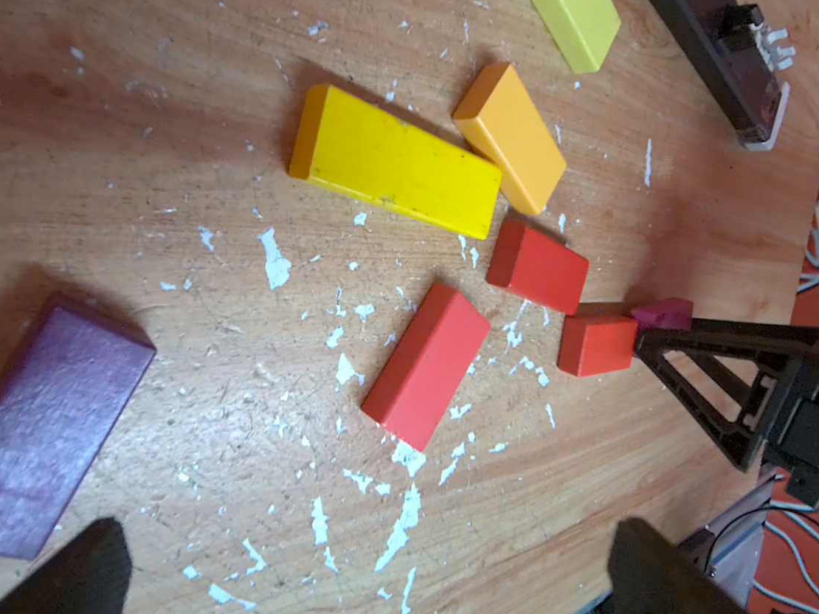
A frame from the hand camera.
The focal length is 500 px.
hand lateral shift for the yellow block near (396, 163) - 1.1 centimeters to the right
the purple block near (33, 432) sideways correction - 8.3 centimeters to the left
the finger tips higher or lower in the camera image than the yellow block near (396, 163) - lower
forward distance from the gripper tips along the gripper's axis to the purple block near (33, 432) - 3.1 centimeters
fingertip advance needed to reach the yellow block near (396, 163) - 11.0 centimeters
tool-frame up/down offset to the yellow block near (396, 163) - 3.8 centimeters up
